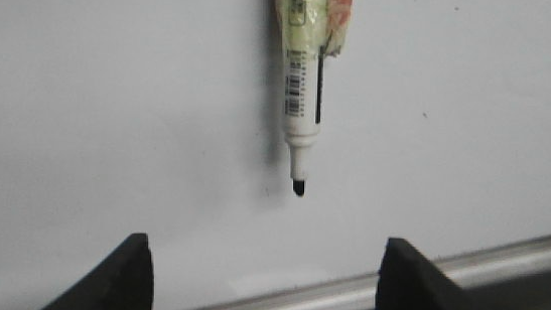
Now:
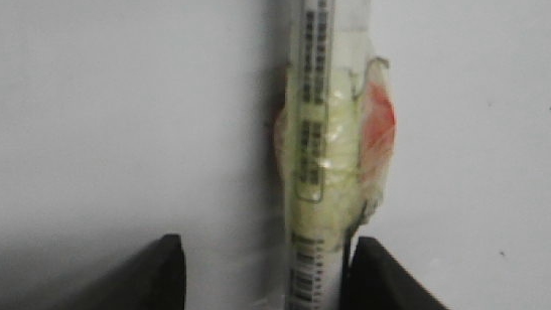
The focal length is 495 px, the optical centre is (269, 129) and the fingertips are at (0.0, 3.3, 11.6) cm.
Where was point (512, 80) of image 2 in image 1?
out of view
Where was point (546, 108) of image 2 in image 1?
[452, 8]
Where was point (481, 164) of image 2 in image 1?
[411, 42]
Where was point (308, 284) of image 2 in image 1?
[297, 83]
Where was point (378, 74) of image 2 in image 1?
out of view
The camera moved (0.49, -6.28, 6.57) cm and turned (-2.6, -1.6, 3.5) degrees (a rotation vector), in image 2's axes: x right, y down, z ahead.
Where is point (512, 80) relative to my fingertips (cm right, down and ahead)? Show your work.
In image 1: out of view, so can't triangulate
Depth by eye: about 12.9 cm
Right of the camera = (x - centre x) * depth / focal length = (512 - 269) * 12.9 / 495 = 6.3 cm
Down from the camera = (y - centre y) * depth / focal length = (80 - 129) * 12.9 / 495 = -1.3 cm
From the fingertips = (right, down, depth) - fingertips = (6.3, -1.3, 12.9) - (0.0, 3.3, 11.6) = (6.3, -4.6, 1.3) cm
If I closed now, would that point be between the fingertips? no
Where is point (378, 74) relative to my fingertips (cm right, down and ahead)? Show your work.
In image 1: out of view, so can't triangulate
Depth by eye: about 10.9 cm
Right of the camera = (x - centre x) * depth / focal length = (378 - 269) * 10.9 / 495 = 2.4 cm
Down from the camera = (y - centre y) * depth / focal length = (74 - 129) * 10.9 / 495 = -1.2 cm
From the fingertips = (right, down, depth) - fingertips = (2.4, -1.2, 10.9) - (0.0, 3.3, 11.6) = (2.4, -4.5, -0.7) cm
If I closed now, would that point be between the fingertips? no
